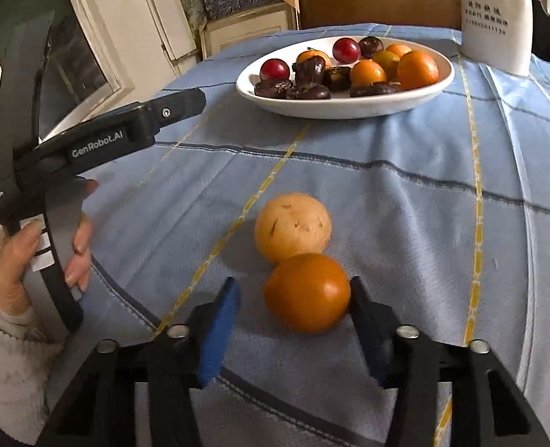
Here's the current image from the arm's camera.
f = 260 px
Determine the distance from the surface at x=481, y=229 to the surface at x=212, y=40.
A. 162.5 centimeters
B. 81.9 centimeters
A.

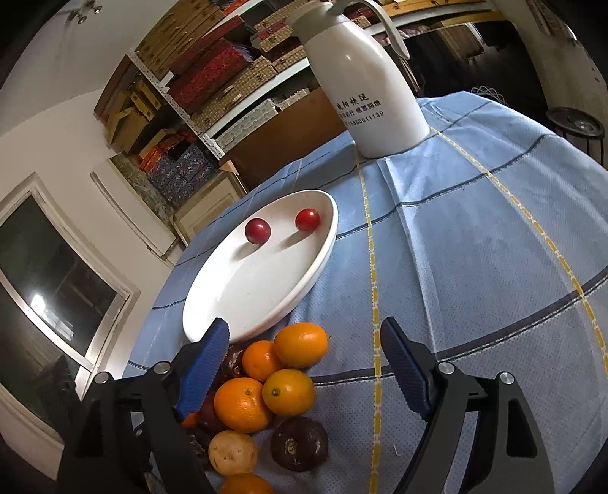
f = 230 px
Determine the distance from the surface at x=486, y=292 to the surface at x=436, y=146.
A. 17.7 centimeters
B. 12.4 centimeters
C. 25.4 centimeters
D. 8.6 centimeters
C.

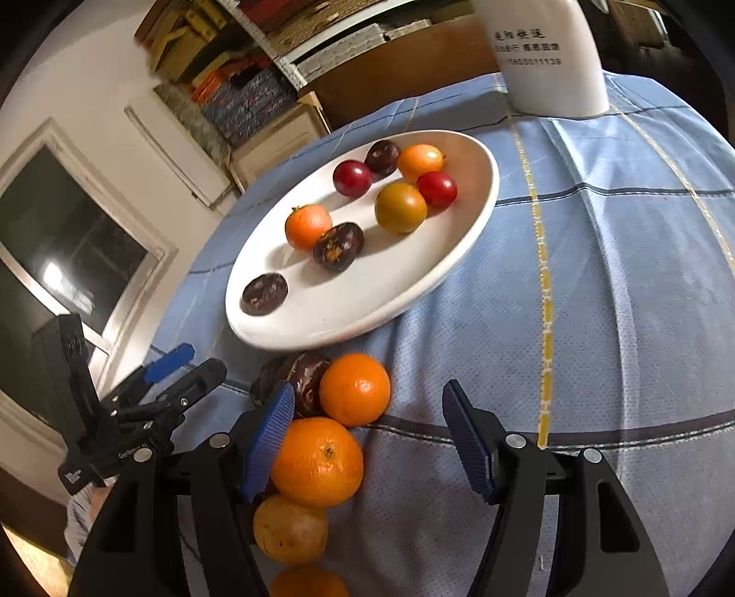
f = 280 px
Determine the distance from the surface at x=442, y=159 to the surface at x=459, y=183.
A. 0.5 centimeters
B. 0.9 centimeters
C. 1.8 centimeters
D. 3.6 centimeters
D.

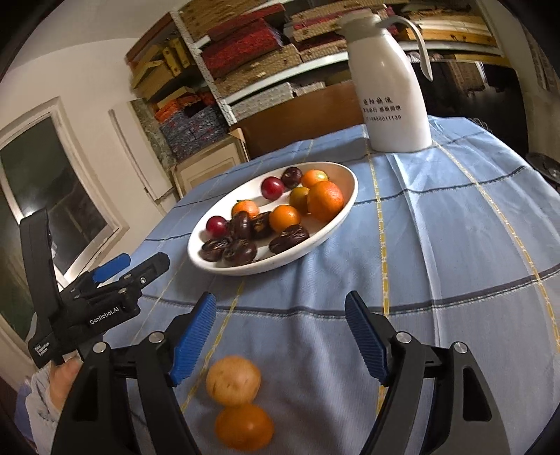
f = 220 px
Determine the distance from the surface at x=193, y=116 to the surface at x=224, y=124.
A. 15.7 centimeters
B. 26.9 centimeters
B.

